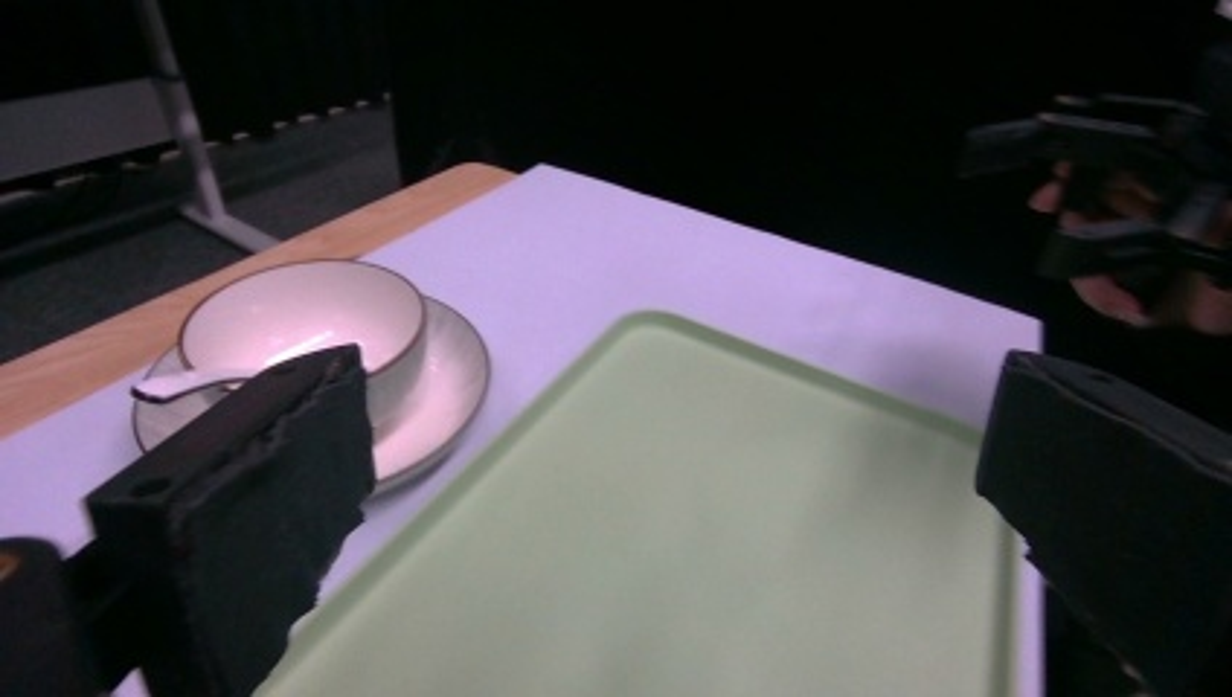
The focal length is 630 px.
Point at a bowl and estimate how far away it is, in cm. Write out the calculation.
Position in the image: (300, 309)
Opposite edges: (215, 292), (423, 366)
Size in pixels = sqrt((423 - 215)^2 + (366 - 292)^2) = 221 px
True size ≈ 11.7 cm
Distance from the camera = focal length * true size / size in pixels = 630 * 11.7 / 221 = 33.4 cm
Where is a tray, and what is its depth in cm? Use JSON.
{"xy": [716, 532], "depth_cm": 32.2}
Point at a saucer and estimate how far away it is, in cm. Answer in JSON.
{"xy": [414, 448], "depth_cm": 33.7}
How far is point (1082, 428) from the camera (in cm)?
7.6
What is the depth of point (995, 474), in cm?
9.0
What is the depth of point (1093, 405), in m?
0.075
